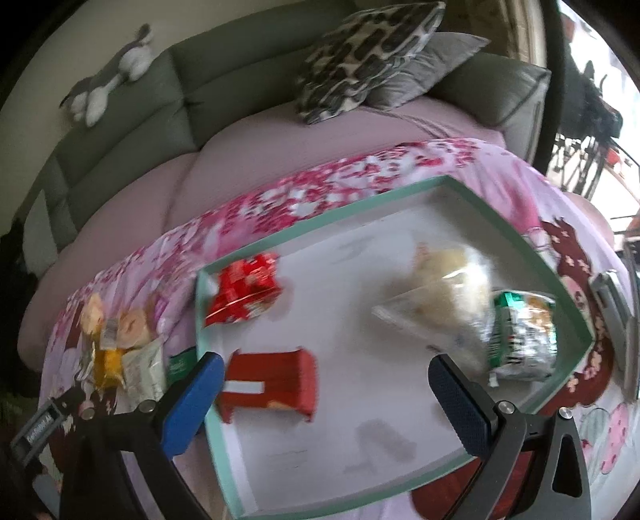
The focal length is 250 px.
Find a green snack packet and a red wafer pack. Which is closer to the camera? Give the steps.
Green snack packet: at (523, 345), depth ≈ 11.9 cm
Red wafer pack: at (250, 289), depth ≈ 18.1 cm
Depths: 11.9 < 18.1
Answer: green snack packet
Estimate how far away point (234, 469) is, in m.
0.131
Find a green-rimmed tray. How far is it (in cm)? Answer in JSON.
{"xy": [379, 437], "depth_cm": 13.9}
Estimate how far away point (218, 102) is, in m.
0.644
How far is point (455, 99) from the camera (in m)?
0.410
